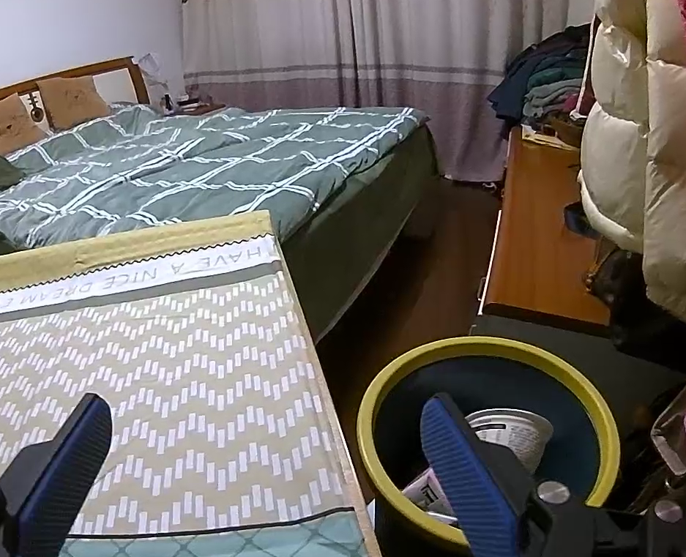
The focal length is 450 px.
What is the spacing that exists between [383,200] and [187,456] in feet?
4.639

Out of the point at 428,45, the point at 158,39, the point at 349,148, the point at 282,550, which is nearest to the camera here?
the point at 282,550

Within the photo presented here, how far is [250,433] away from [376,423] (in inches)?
5.26

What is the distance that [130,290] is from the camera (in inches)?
17.73

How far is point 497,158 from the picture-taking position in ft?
9.238

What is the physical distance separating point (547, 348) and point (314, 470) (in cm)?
57.9

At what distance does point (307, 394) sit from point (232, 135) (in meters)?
1.720

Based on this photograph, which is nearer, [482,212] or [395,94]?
[482,212]

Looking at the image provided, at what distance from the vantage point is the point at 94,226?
104.6cm

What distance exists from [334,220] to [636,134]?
0.930 metres

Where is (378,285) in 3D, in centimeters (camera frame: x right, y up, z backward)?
(15.5, -2.8, -193.9)

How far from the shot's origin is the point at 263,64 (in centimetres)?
314.4

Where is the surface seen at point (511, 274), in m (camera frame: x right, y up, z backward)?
(0.321, 0.007, -0.812)

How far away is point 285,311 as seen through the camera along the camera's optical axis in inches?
16.03

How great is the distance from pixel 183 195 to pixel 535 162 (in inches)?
47.30

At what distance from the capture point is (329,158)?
1445mm

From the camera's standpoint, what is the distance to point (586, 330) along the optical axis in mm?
674

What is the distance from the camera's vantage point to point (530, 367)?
42.4 cm

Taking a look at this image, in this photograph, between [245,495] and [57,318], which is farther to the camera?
[57,318]

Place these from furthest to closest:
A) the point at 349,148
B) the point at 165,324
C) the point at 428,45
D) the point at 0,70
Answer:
the point at 428,45, the point at 0,70, the point at 349,148, the point at 165,324

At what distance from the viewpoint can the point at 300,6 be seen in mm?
2850

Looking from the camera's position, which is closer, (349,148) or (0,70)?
(349,148)

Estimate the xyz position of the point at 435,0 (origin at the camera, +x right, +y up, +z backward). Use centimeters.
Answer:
(69.0, 181.3, -252.5)
